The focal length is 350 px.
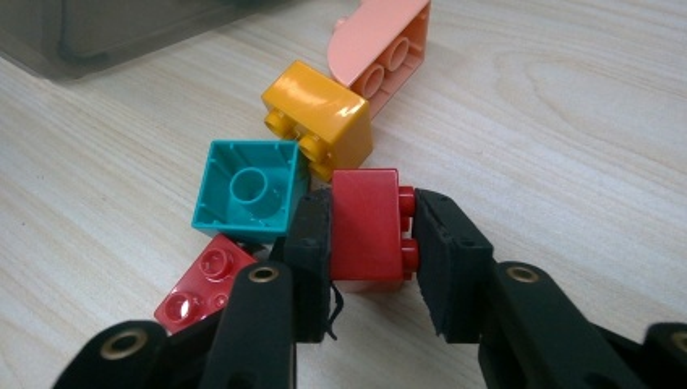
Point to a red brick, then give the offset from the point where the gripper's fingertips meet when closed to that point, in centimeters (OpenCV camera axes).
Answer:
[366,222], offset (-0.3, 0.1, -2.3)

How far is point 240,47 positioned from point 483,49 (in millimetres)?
112

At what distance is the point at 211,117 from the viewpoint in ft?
0.512

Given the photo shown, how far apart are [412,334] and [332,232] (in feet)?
0.166

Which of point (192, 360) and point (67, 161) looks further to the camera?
point (67, 161)

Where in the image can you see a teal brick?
(250, 190)

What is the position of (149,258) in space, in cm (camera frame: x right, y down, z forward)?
(-7.4, 2.5, 13.5)

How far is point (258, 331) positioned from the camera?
0.177 feet

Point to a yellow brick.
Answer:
(320,111)

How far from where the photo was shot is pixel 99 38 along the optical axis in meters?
0.154

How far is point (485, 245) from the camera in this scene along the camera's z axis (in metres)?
0.070

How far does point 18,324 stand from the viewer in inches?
5.15

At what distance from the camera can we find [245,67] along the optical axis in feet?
0.539

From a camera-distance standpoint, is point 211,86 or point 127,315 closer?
point 127,315

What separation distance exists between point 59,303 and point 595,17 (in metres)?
0.248

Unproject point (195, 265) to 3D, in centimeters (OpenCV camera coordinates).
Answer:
(-4.3, 2.1, 10.2)

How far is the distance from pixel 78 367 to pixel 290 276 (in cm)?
3.4

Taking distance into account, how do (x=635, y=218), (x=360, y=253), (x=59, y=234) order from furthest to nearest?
(x=59, y=234)
(x=635, y=218)
(x=360, y=253)

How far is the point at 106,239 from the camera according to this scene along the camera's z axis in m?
0.140

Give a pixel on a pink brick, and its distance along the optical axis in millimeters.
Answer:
(389,41), 120 millimeters

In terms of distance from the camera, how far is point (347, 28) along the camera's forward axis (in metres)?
0.123
